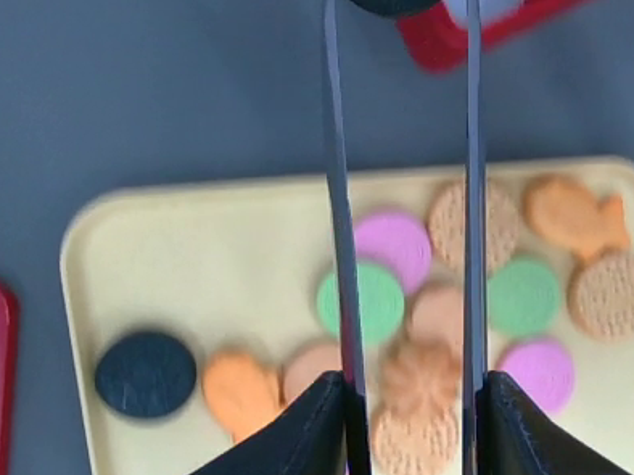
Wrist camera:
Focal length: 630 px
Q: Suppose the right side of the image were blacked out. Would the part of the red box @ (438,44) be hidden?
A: yes
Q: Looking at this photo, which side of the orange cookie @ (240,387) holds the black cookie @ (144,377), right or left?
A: left
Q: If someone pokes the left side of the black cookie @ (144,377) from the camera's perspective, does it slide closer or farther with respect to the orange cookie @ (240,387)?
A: closer
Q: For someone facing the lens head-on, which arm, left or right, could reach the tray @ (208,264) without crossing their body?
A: right
